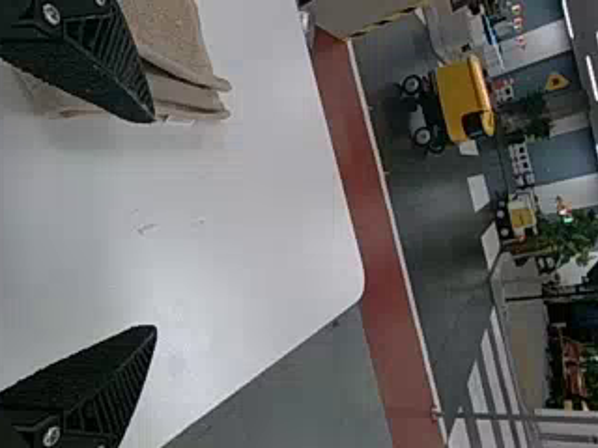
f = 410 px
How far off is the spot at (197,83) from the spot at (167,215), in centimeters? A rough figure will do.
About 10 centimeters, straight-line.
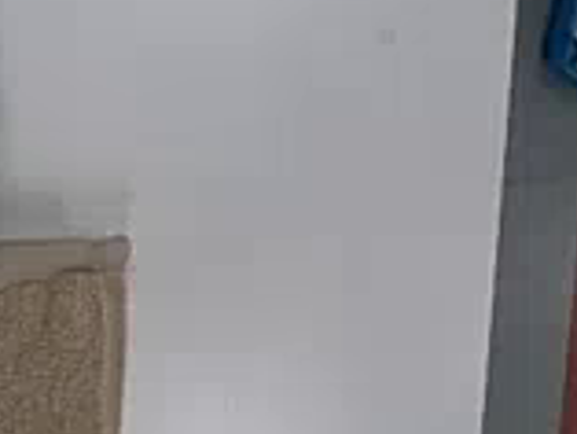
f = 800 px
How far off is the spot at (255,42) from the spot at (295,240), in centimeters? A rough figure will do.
About 8 centimeters, straight-line.
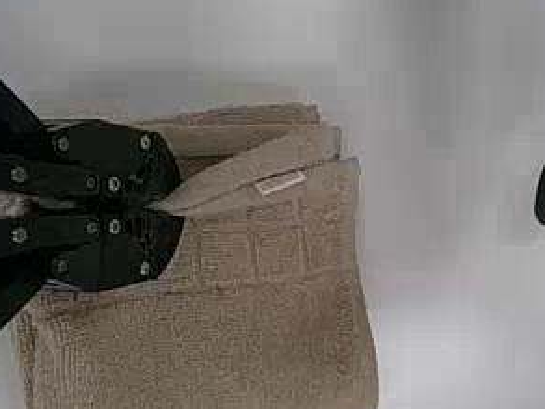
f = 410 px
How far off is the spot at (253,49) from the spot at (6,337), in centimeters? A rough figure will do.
About 21 centimeters, straight-line.
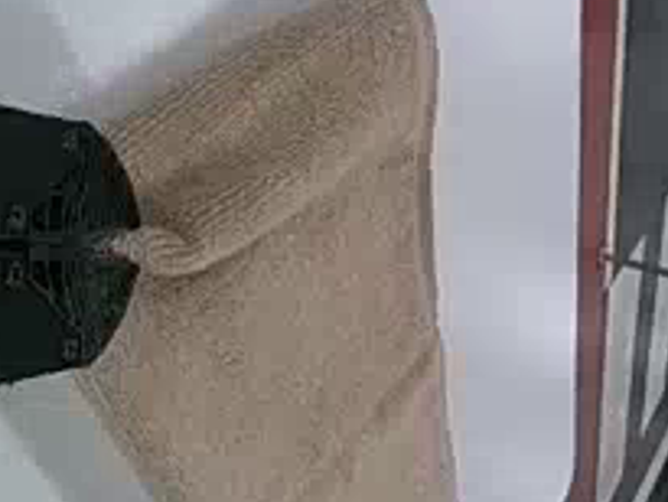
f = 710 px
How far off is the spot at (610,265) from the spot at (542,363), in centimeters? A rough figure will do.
About 323 centimeters, straight-line.
